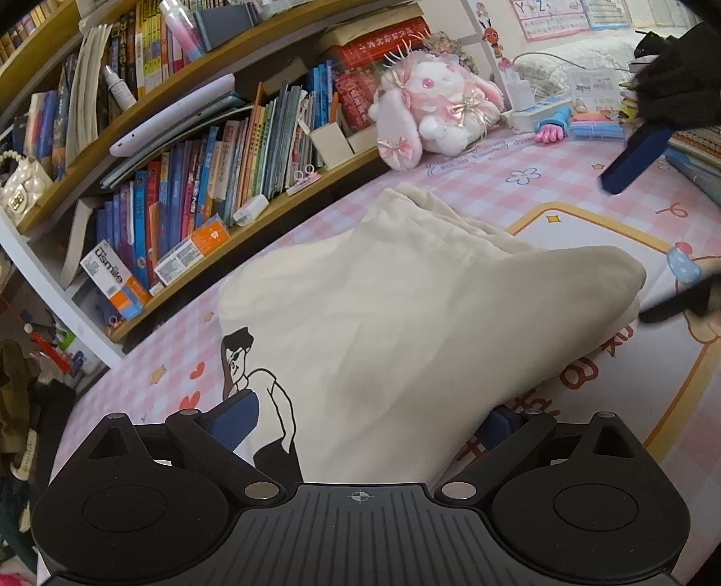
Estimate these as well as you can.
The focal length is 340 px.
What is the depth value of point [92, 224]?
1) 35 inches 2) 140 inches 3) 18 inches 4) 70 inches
3

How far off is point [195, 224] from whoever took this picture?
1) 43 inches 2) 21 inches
2

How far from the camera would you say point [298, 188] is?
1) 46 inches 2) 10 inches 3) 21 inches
3

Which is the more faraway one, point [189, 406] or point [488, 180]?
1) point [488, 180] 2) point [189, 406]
1

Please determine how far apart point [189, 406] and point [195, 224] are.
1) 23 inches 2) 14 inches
2

